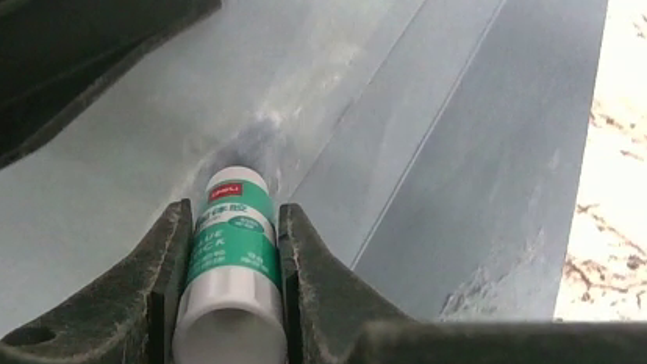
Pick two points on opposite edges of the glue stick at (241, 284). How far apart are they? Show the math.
Physical size: about 1.7 cm
Opposite edges: (186, 284), (280, 284)
Size in the image = 280 - 186 = 94 px
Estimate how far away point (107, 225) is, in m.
0.18
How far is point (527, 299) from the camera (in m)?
0.19
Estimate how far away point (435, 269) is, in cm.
18.3
